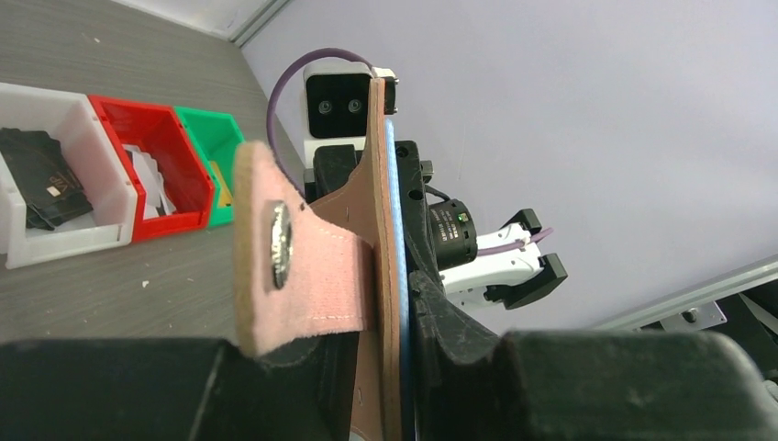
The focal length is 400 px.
Q: Under 4 centimetres from my fingertips to the pink leather?
A: Nope.
